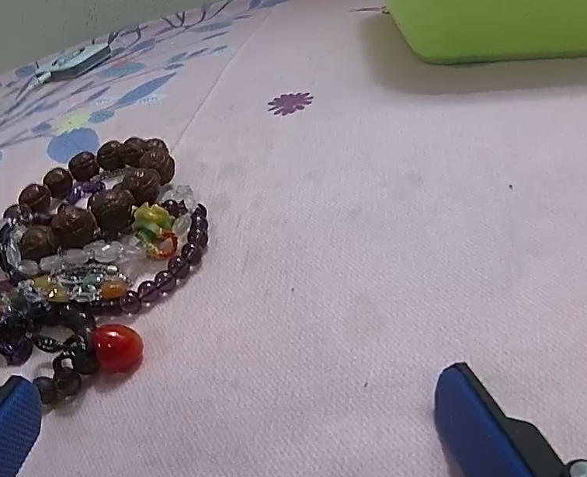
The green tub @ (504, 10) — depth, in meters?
About 0.216 meters
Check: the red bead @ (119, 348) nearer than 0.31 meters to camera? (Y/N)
Y
